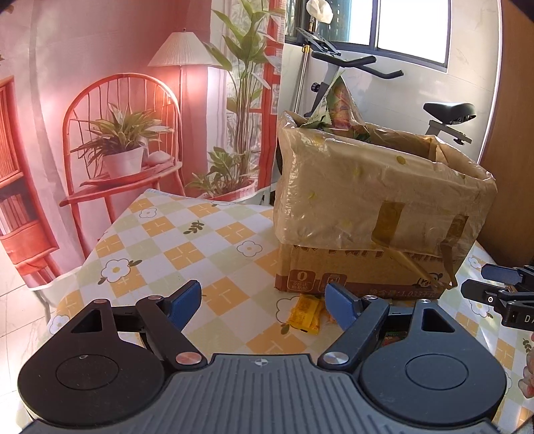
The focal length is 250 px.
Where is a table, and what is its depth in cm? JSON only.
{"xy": [167, 240], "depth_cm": 43.9}
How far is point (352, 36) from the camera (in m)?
1.21
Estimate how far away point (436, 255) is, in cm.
27.8
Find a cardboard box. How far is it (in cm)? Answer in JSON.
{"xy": [367, 207], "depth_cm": 25.7}
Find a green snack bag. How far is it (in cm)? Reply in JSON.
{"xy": [340, 103], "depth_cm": 27.2}
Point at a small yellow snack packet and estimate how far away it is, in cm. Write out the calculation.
Position in the image: (305, 314)
Edges: (292, 307), (321, 317)
Size in the image = √((321 − 292)² + (317 − 307)²) = 31 px
Physical size ≈ 4.1 cm
Depth = focal length × physical size ÷ size in the image = 250 × 4.1 ÷ 31 = 33.1 cm
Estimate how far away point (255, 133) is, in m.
1.05
